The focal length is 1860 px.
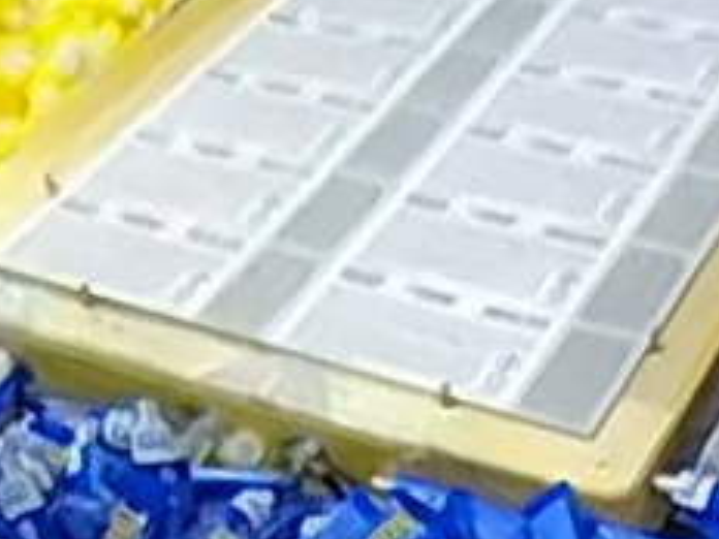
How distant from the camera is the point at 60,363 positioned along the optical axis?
64.8 cm

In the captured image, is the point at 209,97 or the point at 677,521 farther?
the point at 209,97

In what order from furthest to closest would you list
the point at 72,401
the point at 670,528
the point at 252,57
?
the point at 252,57 > the point at 72,401 > the point at 670,528

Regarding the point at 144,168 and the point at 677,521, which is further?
the point at 144,168

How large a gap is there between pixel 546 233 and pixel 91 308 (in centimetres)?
16.2

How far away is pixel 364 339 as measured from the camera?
62.9 cm

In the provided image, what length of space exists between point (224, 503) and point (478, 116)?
22.4 centimetres

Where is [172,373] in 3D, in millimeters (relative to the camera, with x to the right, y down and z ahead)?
(-63, 35, 633)

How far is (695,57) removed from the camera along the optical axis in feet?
2.467

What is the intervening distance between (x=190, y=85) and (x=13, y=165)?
81mm

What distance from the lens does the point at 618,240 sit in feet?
2.153

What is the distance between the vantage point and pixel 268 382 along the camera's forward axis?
618 millimetres

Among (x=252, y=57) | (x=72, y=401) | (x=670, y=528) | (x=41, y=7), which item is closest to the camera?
(x=670, y=528)

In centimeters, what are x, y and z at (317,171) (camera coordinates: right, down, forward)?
(-1.6, -3.7, 71.3)

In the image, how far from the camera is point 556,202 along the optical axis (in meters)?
0.680

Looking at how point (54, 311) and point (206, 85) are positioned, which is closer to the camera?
point (54, 311)

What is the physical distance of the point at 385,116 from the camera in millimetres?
739

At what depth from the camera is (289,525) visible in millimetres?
583

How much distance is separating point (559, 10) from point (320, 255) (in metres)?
0.190

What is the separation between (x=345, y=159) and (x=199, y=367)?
0.405 feet

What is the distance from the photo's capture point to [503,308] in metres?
0.633

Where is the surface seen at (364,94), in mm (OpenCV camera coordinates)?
(2, -70, 755)
